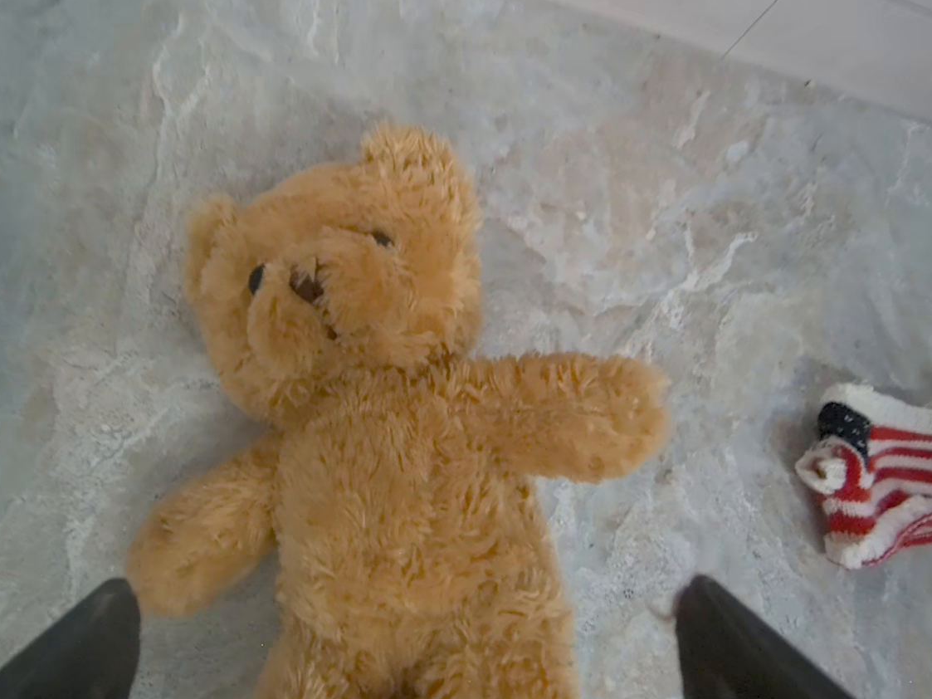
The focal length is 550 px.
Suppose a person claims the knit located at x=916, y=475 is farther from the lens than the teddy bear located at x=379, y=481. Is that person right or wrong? Right
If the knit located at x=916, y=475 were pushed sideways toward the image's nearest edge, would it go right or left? Right
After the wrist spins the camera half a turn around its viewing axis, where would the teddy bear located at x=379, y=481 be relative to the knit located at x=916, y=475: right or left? Right
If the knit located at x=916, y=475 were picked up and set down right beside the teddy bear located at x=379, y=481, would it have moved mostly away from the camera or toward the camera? Toward the camera
